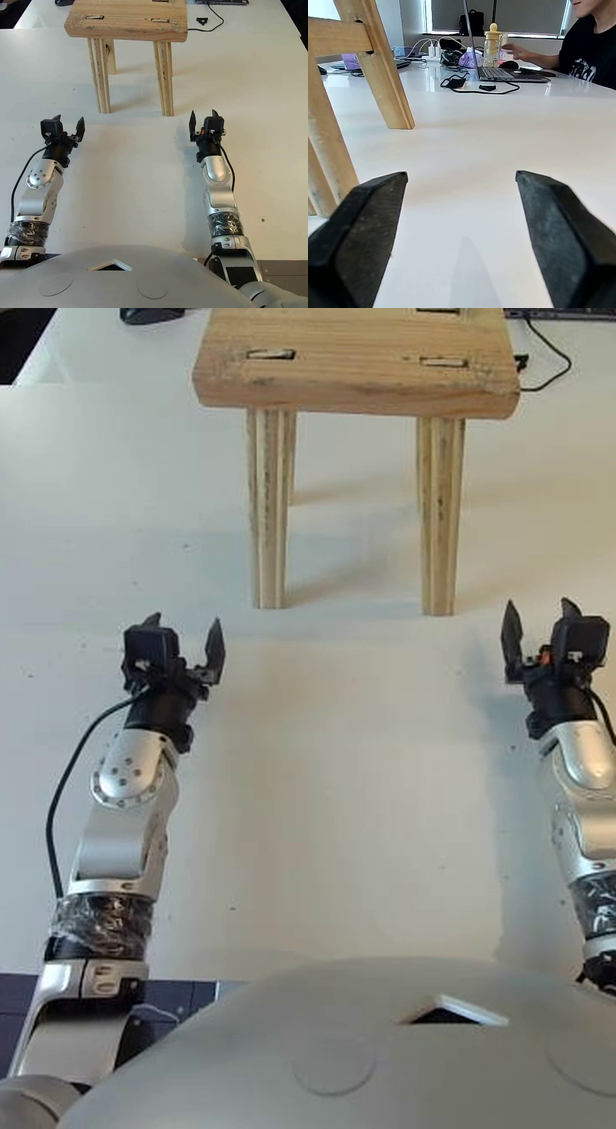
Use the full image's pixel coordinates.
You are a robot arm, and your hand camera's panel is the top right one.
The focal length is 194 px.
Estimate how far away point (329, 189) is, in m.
0.13
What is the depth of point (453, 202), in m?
0.15
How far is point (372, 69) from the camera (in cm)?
23.2
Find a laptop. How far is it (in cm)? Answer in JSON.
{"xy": [507, 74], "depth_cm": 76.8}
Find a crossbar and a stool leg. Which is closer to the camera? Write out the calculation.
Crossbar: at (331, 35), depth ≈ 15.2 cm
Stool leg: at (312, 122), depth ≈ 11.5 cm
Compare the depths: 11.5 < 15.2
Closer: stool leg
